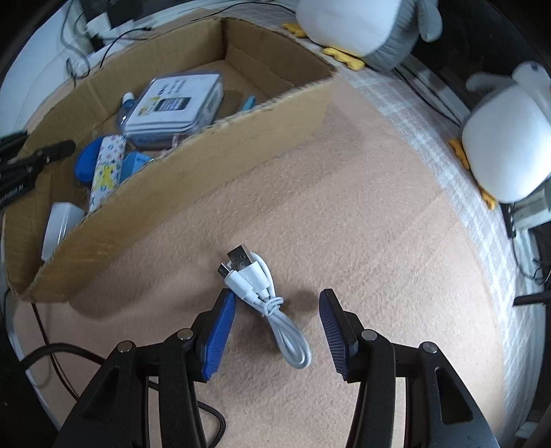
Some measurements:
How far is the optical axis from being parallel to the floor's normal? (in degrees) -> 17
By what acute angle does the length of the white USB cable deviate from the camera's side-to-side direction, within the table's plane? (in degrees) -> 53
